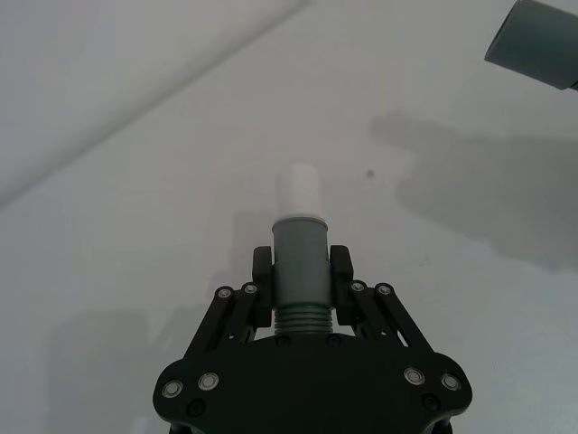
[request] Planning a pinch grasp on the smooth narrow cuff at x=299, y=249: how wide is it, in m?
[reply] 0.02
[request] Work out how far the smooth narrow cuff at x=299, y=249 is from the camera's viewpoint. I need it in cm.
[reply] 15
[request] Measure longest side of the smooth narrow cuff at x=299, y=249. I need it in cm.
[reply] 4
